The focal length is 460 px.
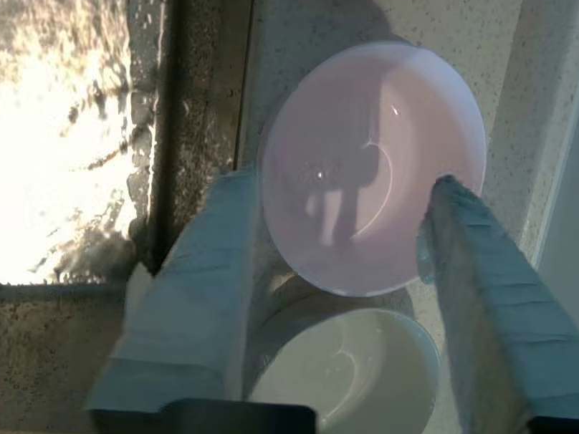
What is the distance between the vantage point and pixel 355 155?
0.26 meters

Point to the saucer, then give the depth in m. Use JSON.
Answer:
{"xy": [373, 165], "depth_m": 0.266}

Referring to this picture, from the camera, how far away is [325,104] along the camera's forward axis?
244 mm

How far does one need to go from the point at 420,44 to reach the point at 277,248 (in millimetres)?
140

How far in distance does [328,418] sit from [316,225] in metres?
0.14

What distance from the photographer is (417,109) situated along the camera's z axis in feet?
0.84

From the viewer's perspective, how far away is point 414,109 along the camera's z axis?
256 millimetres

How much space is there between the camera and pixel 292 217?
251mm

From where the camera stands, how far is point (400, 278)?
0.855 feet

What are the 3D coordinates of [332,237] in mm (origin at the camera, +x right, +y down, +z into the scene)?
(25, 12, 264)

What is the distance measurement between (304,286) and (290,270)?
1.4 centimetres

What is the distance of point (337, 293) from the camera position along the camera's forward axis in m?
0.25

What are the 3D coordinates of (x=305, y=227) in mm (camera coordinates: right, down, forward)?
(9, 6, 255)

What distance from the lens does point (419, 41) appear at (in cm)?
25.6

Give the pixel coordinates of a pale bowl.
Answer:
(345,376)
